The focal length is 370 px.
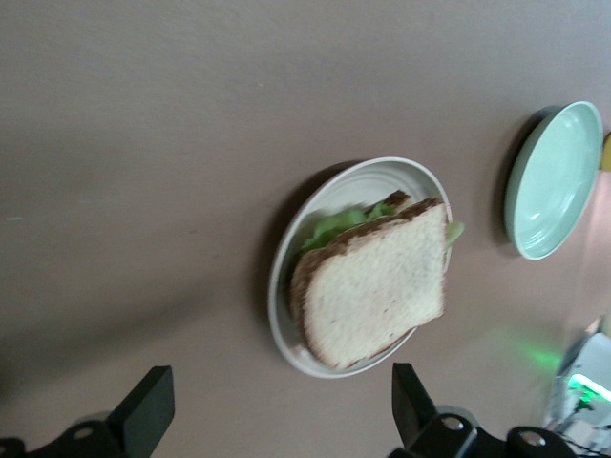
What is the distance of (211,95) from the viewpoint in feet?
0.741

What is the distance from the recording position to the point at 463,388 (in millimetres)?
540

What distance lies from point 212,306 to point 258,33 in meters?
0.187

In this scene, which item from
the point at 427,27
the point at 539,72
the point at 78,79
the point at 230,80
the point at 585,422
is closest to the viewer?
the point at 78,79

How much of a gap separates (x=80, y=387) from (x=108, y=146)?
0.153 meters

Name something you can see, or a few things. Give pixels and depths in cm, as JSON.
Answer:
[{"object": "plate", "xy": [287, 287], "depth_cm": 28.9}, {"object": "sandwich", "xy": [374, 281], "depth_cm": 27.8}]

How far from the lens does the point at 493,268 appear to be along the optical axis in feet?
1.588

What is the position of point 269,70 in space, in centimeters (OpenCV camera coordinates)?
(-2.5, -10.7, 24.1)

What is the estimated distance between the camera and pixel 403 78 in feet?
0.999

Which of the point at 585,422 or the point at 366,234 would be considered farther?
the point at 585,422

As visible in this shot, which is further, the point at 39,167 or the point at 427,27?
the point at 427,27

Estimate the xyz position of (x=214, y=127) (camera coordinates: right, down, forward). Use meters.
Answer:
(-0.059, -0.067, 0.232)

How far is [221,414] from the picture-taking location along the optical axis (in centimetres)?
30.3

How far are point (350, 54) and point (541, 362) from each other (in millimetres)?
703

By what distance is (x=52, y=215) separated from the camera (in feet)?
0.651

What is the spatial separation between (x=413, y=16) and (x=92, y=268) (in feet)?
0.972

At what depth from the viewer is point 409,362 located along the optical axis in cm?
43.6

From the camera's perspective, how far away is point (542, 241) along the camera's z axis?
1.662ft
